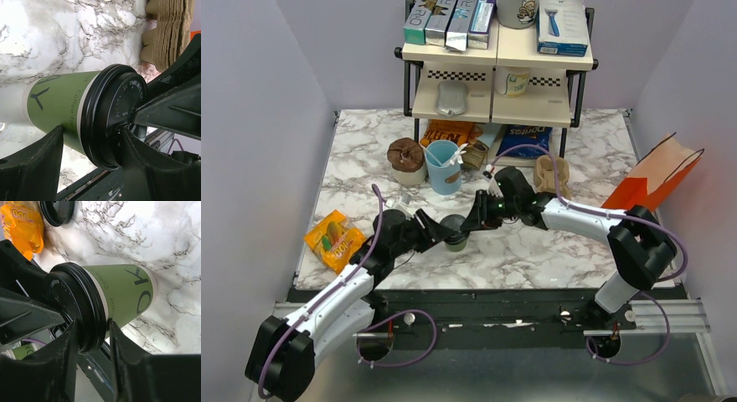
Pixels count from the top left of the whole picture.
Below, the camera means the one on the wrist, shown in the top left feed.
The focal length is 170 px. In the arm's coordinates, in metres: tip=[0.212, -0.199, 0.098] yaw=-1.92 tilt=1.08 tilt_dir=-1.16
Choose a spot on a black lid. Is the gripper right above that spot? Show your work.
Black lid: pixel (115, 114)
Where the gripper would land: (31, 114)
Offset right in the image ≈ -0.001 m
Offset up in the image ≈ 0.017 m
Image right, in the arm's axes = (cos(yaw), sin(yaw)) = (cos(-1.92), sin(-1.92)) = (-0.342, -0.940)
Image up, in the arm's axes = (-sin(yaw), cos(yaw)) = (0.940, -0.342)
Move = offset right × image right + offset up × image up = -0.001 × (-0.342, -0.940) + 0.017 × (0.940, -0.342) = (0.016, -0.005) m
Goal = tip + move = (0.212, -0.199) + (0.016, -0.005) = (0.228, -0.204) m
Distance to move = √(0.016² + (-0.005)²) = 0.017 m
Lined up (within 0.02 m)? 0.017 < 0.02, so yes
